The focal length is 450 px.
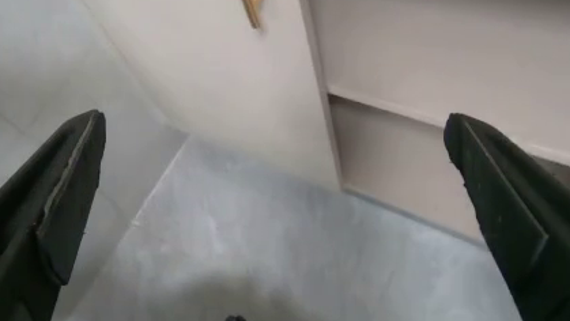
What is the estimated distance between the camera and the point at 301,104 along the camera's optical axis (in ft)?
1.977

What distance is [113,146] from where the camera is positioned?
0.873 metres

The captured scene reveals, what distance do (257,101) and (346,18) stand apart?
6.82 inches

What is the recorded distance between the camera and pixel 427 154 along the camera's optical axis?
808 mm

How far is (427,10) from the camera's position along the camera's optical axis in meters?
0.615

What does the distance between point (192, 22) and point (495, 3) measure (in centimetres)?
40.1

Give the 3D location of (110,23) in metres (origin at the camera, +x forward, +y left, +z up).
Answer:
(0.670, 0.275, 0.217)

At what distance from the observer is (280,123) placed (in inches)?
26.94

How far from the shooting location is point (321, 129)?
63.9 cm

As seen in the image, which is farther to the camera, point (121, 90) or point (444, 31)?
point (121, 90)

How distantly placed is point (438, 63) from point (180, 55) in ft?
1.177

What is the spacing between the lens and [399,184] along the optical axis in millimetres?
798

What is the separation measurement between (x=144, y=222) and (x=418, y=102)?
2.310ft

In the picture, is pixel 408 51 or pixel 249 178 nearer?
pixel 408 51

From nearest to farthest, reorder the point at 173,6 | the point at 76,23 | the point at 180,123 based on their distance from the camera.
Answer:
1. the point at 173,6
2. the point at 76,23
3. the point at 180,123

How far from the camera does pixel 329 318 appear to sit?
0.844 metres

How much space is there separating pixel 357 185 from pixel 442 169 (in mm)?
147

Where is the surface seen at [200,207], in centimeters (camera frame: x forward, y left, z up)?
(100.1, 19.2, -10.5)

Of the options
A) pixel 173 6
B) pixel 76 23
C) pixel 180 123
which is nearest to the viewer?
pixel 173 6

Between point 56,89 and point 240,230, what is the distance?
0.466 metres

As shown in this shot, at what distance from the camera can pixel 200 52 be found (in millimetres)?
607

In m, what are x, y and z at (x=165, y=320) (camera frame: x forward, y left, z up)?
(0.904, 0.245, -0.325)

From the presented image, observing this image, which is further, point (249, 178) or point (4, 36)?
point (249, 178)
